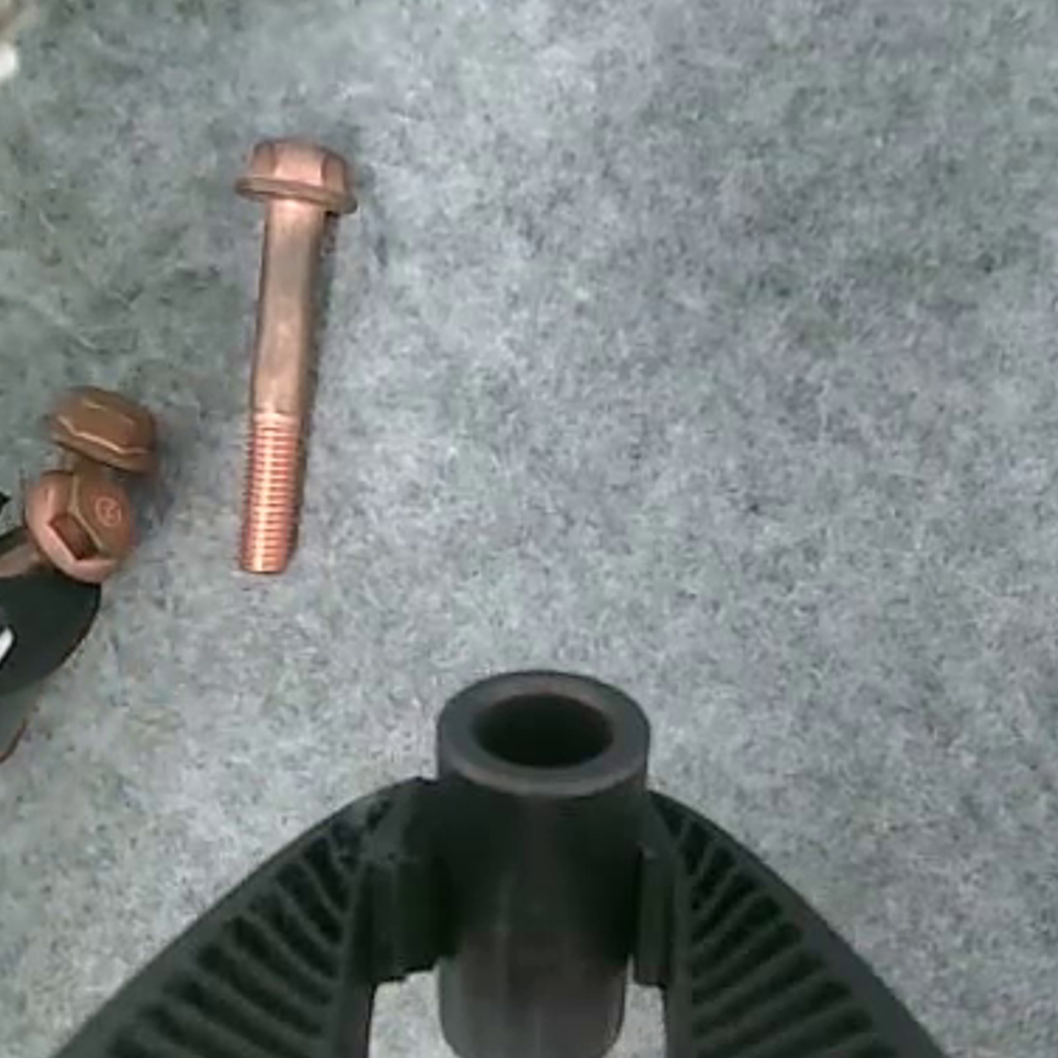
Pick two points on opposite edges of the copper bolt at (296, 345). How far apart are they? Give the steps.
Real size ≈ 6.6 cm
Edges: (295, 141), (297, 524)
Size in pixels = √((297 − 295)² + (524 − 141)²) = 383 px
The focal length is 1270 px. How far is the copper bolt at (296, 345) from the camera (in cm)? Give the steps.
Depth = focal length × real size ÷ size in pixels = 1270 × 6.6 ÷ 383 = 21.9 cm
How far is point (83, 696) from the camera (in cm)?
24.6
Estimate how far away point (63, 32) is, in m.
0.234
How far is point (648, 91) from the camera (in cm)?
22.3
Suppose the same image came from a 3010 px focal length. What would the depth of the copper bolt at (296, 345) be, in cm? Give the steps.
Depth = focal length × real size ÷ size in pixels = 3010 × 6.6 ÷ 383 = 51.9 cm
